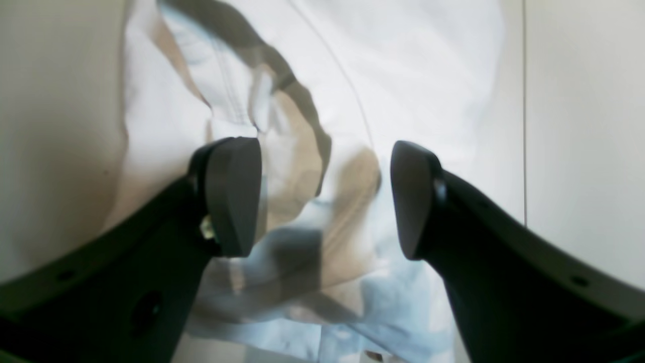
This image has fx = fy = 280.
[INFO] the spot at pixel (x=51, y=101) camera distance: 0.205 m
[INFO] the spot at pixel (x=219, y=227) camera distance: 0.086 m
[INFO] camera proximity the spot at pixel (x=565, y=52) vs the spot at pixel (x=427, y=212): the spot at pixel (x=427, y=212)
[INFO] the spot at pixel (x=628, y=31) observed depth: 0.216 m
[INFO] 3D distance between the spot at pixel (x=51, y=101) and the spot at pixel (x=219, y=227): 0.223 m
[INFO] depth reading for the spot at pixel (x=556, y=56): 0.214 m
